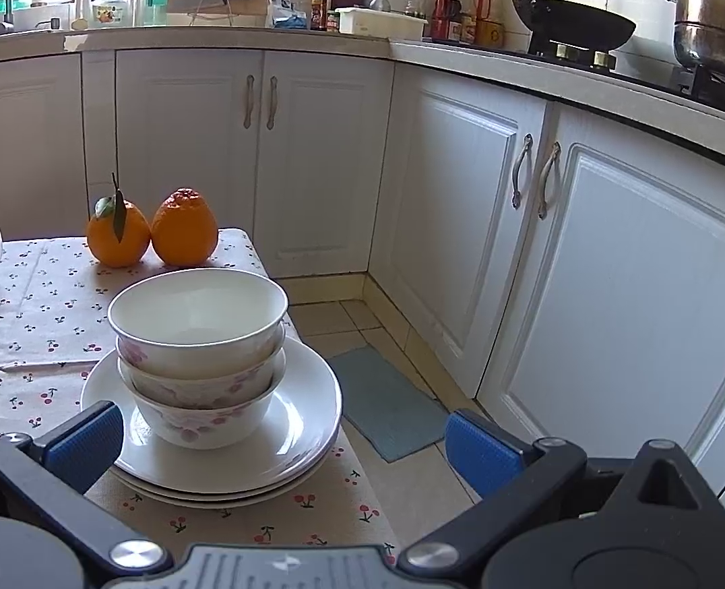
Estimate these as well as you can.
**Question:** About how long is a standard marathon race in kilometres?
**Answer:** About 42 kilometres

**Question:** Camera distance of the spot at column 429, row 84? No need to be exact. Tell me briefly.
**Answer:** The spot at column 429, row 84 has a depth from the camera of 117cm.

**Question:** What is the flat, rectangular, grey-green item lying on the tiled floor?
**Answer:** A floor mat

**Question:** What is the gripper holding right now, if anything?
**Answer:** The gripper is open and isn't holding anything.

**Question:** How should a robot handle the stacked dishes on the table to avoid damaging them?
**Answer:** Grip them gently and lift them slowly, keeping them level, because they could chip or break.

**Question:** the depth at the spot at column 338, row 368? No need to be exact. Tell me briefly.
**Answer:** Relative to the camera, the spot at column 338, row 368 sits at a depth of 134cm.

